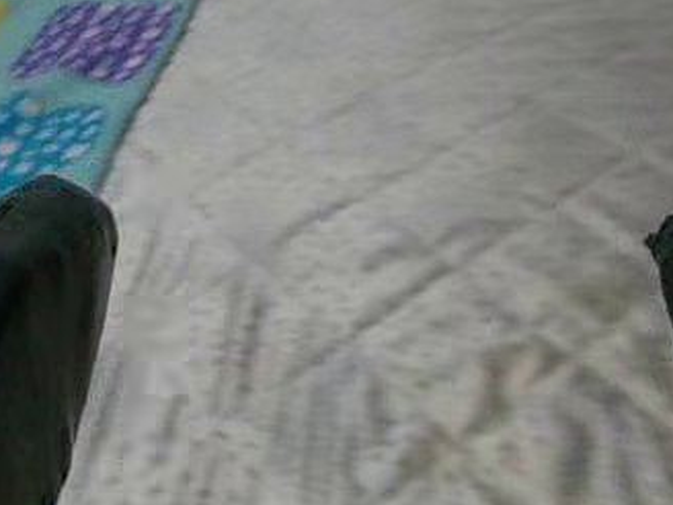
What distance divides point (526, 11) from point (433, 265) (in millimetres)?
356

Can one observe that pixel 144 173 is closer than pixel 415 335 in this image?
No

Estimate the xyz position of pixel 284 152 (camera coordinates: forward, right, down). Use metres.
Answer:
(0.668, -0.042, -0.080)

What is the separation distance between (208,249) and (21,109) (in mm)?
243

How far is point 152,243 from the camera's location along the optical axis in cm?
60.1

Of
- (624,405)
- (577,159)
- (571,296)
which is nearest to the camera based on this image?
(624,405)

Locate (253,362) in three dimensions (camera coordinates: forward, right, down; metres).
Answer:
(0.528, -0.052, 0.069)

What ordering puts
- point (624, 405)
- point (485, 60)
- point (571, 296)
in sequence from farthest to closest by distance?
point (485, 60)
point (571, 296)
point (624, 405)

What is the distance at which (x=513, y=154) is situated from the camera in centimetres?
65.7

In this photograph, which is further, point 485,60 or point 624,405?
point 485,60

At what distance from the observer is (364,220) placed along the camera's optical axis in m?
0.611

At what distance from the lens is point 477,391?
20.03 inches

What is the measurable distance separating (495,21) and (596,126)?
7.01 inches

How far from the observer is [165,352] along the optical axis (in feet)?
1.755

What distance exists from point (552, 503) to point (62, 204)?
0.420 m

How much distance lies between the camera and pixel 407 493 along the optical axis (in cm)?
46.5

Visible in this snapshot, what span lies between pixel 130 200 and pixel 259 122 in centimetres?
13.2

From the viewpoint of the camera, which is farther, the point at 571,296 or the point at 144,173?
the point at 144,173

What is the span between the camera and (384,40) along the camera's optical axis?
2.554ft

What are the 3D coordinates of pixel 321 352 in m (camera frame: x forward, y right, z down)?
(0.532, -0.010, 0.063)

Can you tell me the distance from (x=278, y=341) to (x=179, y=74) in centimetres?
31.9

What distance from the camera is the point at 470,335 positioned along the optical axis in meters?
0.536

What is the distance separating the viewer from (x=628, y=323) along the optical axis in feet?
1.767
